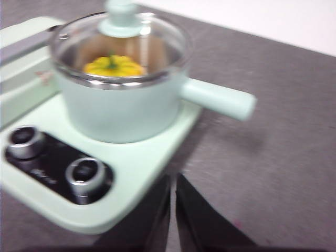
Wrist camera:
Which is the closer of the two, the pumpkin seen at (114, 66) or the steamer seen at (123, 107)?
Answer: steamer
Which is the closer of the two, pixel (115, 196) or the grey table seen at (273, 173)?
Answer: pixel (115, 196)
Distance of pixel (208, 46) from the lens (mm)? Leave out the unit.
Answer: 593
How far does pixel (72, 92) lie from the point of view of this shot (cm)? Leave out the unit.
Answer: 24.4
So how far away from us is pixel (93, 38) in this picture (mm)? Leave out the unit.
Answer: 301
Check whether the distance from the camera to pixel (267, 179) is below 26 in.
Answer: Yes
